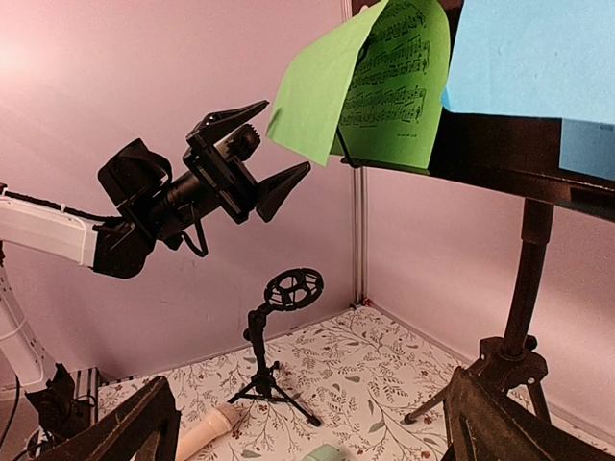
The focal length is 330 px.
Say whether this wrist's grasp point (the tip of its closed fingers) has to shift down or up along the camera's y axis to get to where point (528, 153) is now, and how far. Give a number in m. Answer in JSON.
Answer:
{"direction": "up", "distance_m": 0.093}

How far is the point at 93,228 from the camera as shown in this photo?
0.33 m

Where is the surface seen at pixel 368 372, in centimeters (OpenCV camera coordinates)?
(11.9, 28.6, 60.5)

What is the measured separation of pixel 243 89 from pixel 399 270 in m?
0.55

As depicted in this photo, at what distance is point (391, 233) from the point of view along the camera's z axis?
782 mm

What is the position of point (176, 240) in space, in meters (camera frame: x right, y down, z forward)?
(-0.162, 0.014, 0.379)

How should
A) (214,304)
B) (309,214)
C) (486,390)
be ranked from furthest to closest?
(309,214), (214,304), (486,390)

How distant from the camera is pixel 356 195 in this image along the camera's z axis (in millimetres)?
847

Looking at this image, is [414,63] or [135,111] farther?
[135,111]

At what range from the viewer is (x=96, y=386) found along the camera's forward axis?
0.55 metres

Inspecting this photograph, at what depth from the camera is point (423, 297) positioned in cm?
71.7

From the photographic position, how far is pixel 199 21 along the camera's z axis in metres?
0.56

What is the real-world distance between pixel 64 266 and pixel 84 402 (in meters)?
0.28

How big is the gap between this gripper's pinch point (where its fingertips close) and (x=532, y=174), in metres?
0.15

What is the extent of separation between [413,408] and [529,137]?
51.1 cm

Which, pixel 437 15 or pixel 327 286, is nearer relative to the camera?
pixel 437 15

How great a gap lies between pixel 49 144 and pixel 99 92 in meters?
0.14

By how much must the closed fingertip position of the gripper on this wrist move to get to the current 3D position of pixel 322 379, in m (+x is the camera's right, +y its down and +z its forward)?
(0.025, 0.244, 0.503)

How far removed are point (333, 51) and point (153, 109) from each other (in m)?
0.48

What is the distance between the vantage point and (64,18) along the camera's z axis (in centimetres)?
41.9

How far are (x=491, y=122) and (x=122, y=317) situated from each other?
740 mm

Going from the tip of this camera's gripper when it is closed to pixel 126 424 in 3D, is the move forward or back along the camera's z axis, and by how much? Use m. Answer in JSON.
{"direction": "back", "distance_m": 0.029}

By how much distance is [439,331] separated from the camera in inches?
26.86

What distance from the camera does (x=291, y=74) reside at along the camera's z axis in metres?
0.33

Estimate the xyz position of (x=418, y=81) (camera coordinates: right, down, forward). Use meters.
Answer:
(0.084, -0.113, 0.225)

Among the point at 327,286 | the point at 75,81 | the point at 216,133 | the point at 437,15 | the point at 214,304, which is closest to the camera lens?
the point at 437,15
